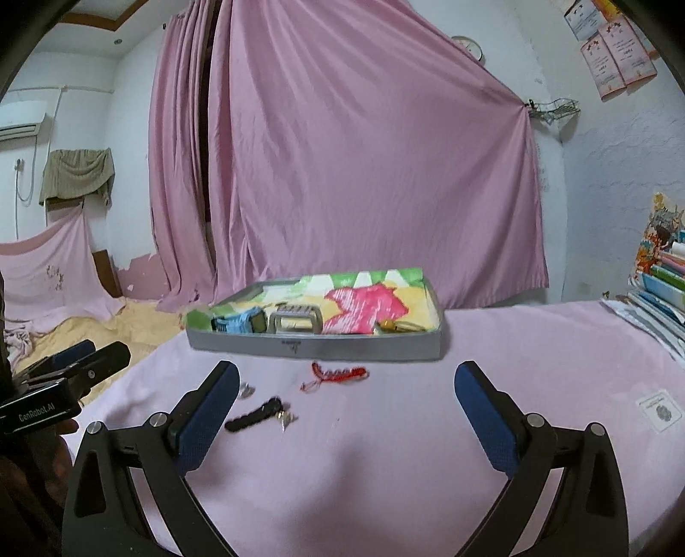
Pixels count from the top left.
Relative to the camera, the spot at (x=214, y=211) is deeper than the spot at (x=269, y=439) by 93.6 centimetres.
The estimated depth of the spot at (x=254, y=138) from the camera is 99.9 centimetres.
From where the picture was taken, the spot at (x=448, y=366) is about 24.8 centimetres away.
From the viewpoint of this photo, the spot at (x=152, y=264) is 161.9 centimetres away.
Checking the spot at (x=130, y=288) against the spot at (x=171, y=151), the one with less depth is the spot at (x=171, y=151).
